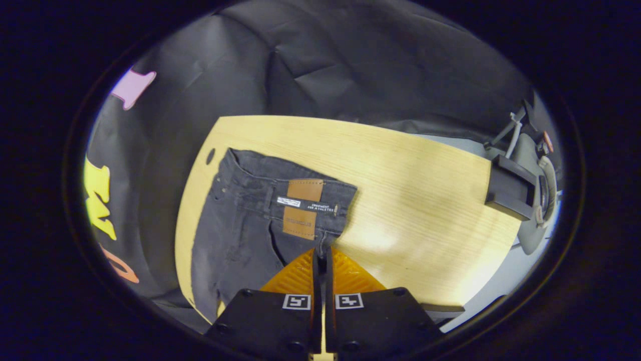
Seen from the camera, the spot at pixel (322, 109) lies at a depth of 0.830 metres.
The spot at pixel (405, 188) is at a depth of 0.135 metres.
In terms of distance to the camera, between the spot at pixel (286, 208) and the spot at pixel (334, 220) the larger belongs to the spot at pixel (286, 208).
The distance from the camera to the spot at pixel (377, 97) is 0.678 metres.
